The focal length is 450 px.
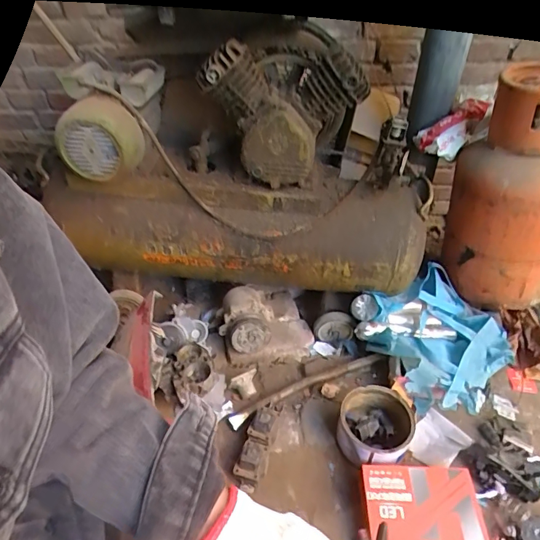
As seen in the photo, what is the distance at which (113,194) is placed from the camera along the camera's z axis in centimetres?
99.7

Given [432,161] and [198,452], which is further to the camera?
[432,161]

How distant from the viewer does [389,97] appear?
1166mm

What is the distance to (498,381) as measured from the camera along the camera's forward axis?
112.4 centimetres

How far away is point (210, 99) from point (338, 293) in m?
0.562

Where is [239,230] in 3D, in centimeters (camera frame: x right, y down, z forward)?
(-6.8, -8.8, 100.7)

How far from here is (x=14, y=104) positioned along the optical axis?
1291 millimetres

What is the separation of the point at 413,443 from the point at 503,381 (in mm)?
326

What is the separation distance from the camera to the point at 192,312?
4.068 feet

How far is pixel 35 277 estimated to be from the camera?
0.968 ft

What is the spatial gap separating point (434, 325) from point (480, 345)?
0.381ft

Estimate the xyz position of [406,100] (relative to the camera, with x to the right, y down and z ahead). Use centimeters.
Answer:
(33.4, -41.5, 110.1)

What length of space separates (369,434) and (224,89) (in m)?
0.754

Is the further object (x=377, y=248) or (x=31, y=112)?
(x=31, y=112)

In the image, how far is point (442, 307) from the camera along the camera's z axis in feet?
3.894

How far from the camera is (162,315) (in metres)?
1.135

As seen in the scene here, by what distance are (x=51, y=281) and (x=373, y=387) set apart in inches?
32.62

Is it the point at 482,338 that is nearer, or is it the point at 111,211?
the point at 111,211

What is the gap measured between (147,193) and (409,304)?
2.296ft

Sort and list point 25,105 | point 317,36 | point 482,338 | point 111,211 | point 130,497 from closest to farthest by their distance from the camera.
1. point 130,497
2. point 317,36
3. point 111,211
4. point 482,338
5. point 25,105

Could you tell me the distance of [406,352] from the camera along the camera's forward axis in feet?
3.385

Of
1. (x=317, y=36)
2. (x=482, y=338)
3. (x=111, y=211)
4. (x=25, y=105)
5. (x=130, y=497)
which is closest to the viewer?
(x=130, y=497)

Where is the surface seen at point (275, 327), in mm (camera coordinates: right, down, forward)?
(16, 154, 1202)
